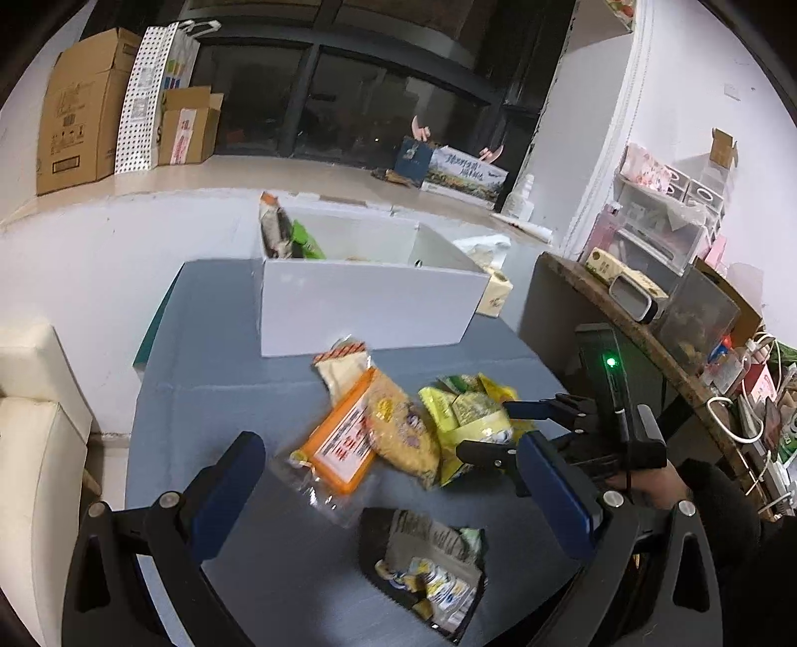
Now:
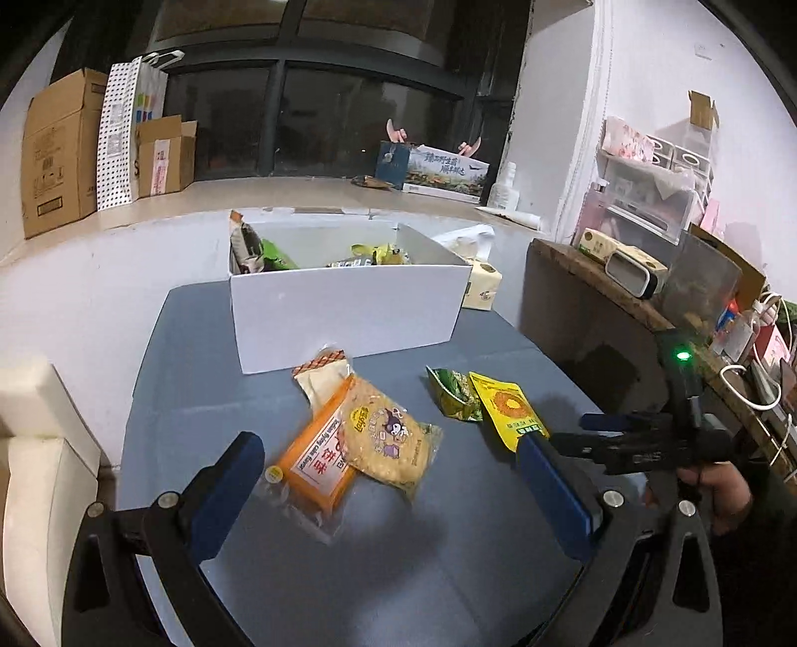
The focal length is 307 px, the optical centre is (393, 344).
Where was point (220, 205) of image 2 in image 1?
[242, 182]
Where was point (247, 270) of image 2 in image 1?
[276, 254]
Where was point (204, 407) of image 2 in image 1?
[222, 386]
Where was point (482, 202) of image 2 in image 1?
[496, 209]
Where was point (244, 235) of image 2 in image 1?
[279, 219]
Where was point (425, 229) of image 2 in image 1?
[445, 232]
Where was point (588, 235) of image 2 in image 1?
[596, 255]
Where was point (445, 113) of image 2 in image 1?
[469, 116]
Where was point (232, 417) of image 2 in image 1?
[250, 398]
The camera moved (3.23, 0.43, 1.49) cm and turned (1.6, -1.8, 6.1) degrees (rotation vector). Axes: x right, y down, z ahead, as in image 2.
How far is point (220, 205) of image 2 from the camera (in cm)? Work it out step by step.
In image 1: (242, 182)
Lens distortion: too large to triangulate
Depth by eye ≈ 45.3 cm
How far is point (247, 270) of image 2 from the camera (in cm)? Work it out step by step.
In image 1: (276, 254)
Lens distortion: too large to triangulate
Depth by eye ≈ 31.3 cm
